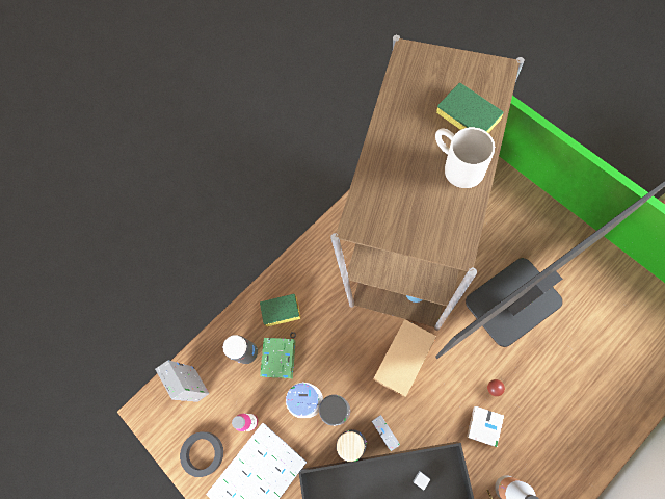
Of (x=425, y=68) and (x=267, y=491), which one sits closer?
(x=425, y=68)

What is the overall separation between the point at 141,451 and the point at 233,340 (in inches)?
50.20

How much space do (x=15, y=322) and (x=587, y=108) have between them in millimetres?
2986

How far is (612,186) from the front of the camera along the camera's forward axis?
126.3cm

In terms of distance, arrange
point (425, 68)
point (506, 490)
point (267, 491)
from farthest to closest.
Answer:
1. point (267, 491)
2. point (506, 490)
3. point (425, 68)

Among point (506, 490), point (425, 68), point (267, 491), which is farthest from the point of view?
point (267, 491)

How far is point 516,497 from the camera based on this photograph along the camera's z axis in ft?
3.65

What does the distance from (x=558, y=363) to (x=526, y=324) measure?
0.410ft

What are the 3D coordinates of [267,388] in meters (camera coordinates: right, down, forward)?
(-0.176, 0.376, 1.397)

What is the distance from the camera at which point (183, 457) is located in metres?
1.34

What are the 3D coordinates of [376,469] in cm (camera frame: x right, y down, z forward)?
(11.2, 55.8, 130.8)

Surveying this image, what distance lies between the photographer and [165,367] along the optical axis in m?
1.25

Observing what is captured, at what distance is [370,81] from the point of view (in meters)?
2.72

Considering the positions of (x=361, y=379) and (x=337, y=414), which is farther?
(x=361, y=379)

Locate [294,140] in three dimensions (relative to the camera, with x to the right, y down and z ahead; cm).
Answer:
(-19.5, -55.8, 265.1)

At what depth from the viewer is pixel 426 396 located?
1.35m

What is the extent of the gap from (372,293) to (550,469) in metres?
0.62

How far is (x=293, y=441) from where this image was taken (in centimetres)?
134.9

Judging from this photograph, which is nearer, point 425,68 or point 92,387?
point 425,68

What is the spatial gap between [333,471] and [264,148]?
1.76 m

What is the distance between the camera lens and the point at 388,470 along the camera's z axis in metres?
1.30

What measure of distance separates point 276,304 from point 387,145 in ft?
2.10

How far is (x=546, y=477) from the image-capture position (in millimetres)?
1271
